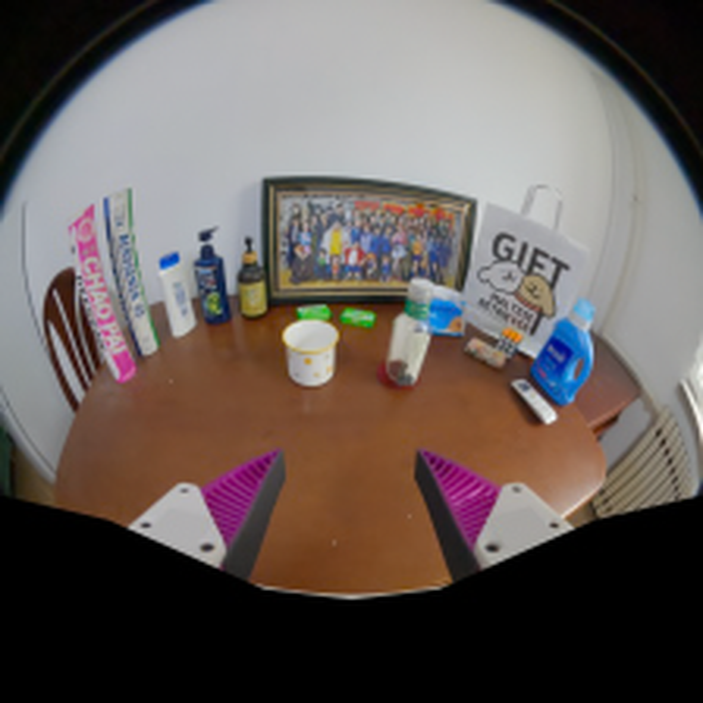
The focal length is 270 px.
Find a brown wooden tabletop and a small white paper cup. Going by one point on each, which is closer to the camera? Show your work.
Brown wooden tabletop: at (331, 456), depth ≈ 38.5 cm
Small white paper cup: at (309, 353), depth ≈ 43.8 cm
Depths: 38.5 < 43.8
Answer: brown wooden tabletop
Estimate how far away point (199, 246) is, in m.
0.650
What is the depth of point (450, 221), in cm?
70.4
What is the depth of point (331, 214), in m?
0.641
